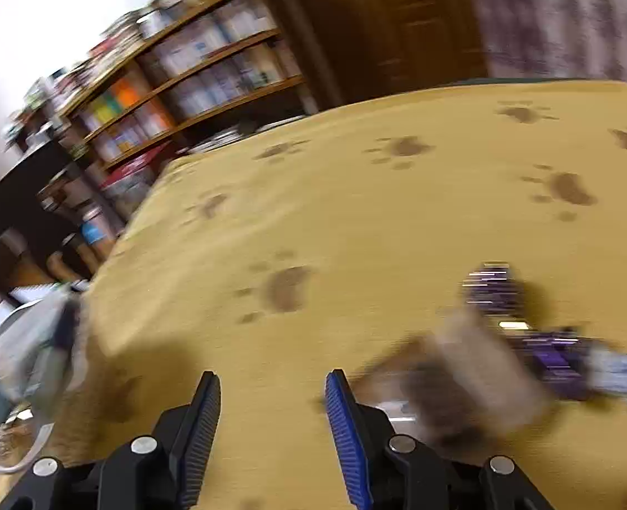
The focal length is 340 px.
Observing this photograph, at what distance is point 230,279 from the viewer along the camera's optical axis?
0.281m

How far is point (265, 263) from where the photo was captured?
28.1 centimetres

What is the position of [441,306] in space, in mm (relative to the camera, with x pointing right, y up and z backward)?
(79, -29, -197)

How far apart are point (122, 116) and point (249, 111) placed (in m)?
0.822

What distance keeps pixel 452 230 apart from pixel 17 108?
3494 mm

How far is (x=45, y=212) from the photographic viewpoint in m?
0.613

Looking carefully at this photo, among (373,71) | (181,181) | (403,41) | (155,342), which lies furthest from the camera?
(373,71)

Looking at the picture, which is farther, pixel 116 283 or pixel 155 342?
pixel 116 283

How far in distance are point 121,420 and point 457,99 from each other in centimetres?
48.9

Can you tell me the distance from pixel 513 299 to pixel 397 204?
13.5 cm

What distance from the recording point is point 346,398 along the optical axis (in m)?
0.098

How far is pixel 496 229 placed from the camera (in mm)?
221

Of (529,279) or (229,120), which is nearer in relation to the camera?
(529,279)

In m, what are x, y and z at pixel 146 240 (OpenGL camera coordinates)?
(-0.201, 0.022, -0.378)

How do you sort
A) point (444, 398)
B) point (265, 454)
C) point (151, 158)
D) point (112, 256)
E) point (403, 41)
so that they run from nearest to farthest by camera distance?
1. point (444, 398)
2. point (265, 454)
3. point (112, 256)
4. point (403, 41)
5. point (151, 158)

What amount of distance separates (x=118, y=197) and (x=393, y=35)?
67.81 inches

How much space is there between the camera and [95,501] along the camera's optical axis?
0.051 meters

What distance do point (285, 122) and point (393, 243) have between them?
161.2 cm

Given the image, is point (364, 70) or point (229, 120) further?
point (229, 120)

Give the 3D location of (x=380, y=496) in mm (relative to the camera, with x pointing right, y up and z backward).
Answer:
(17, -53, -61)

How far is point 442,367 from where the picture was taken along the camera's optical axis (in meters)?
0.155

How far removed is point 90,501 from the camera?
5.1 cm

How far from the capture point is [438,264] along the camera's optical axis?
22.0cm
